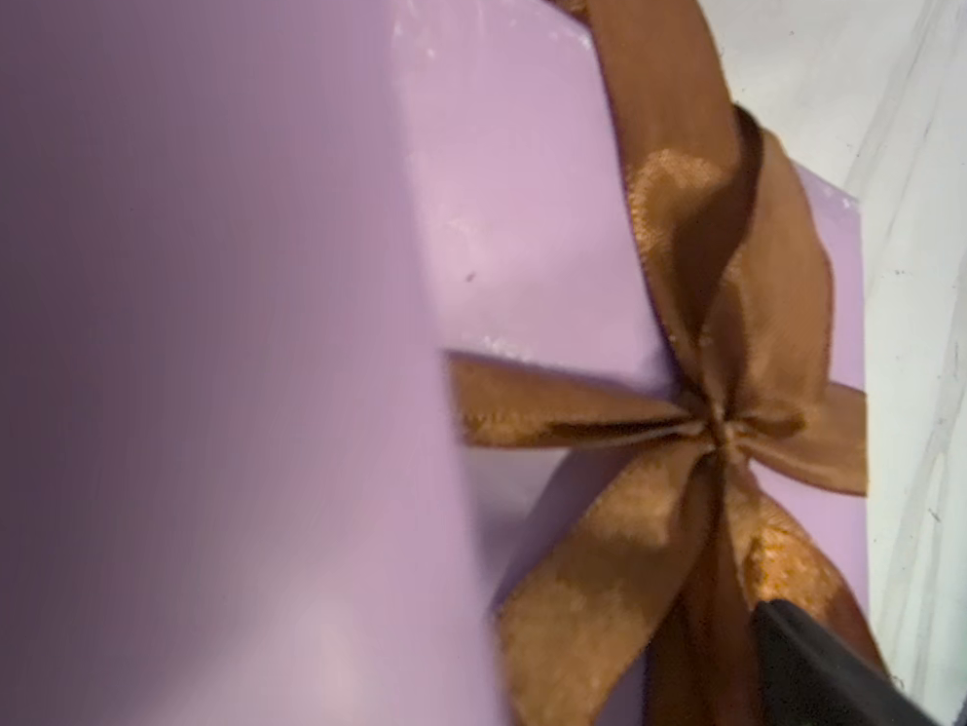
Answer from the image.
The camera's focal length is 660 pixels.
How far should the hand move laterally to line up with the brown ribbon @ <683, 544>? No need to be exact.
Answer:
The lateral shift required before the jaws line up with the brown ribbon @ <683, 544> is 4 cm to the right.
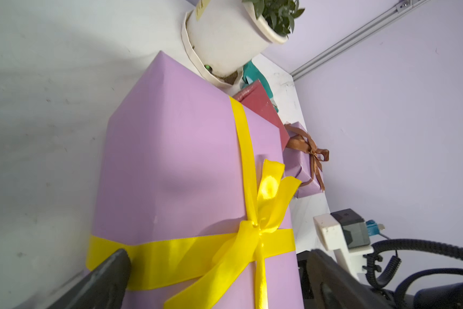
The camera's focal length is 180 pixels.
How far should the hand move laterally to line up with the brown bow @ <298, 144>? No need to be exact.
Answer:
The lateral shift required before the jaws line up with the brown bow @ <298, 144> is 18 cm to the right.
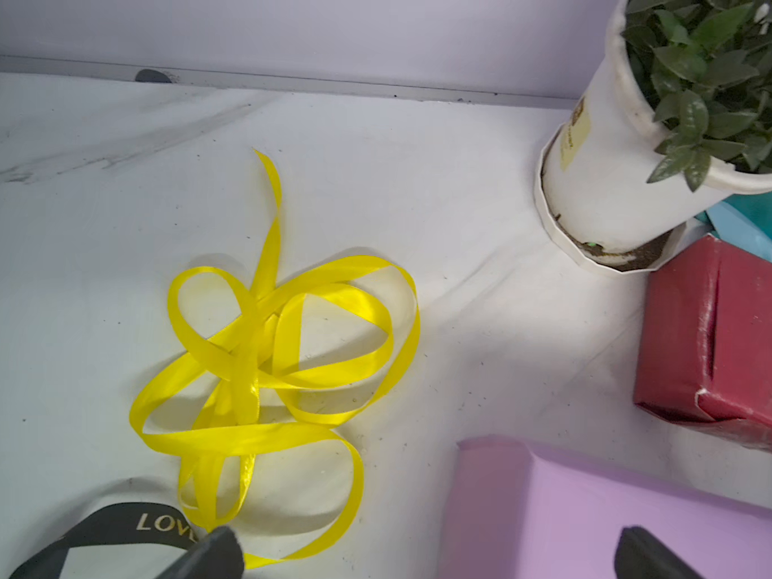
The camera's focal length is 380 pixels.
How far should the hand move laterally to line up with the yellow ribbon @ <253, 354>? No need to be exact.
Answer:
The lateral shift required before the jaws line up with the yellow ribbon @ <253, 354> is 14 cm to the left.
